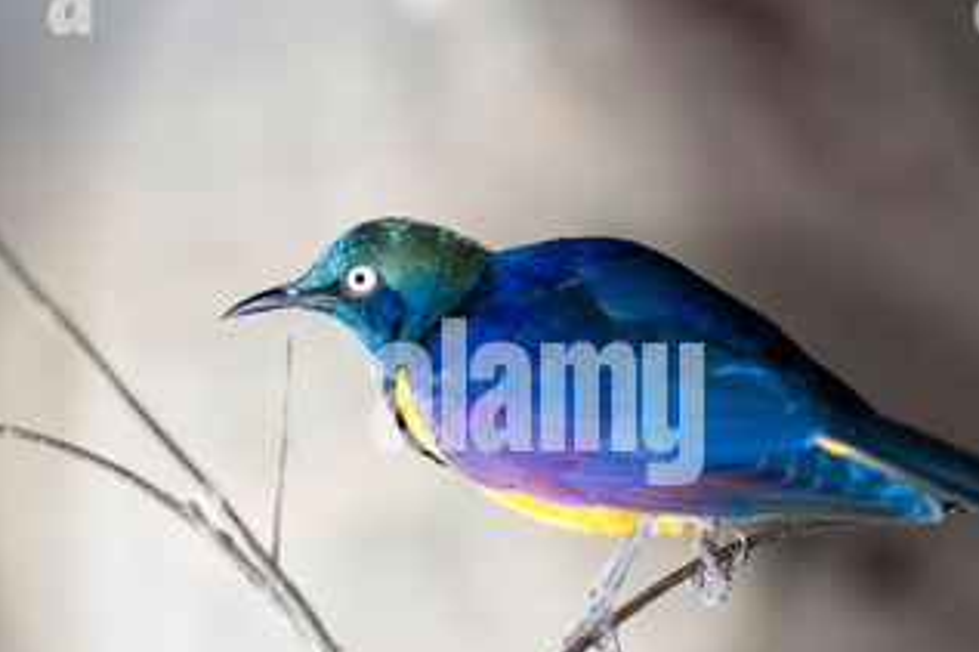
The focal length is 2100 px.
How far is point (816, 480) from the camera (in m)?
0.42
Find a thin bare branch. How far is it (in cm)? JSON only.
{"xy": [282, 452], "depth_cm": 39.5}
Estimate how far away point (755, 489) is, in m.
0.42
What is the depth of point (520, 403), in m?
0.45
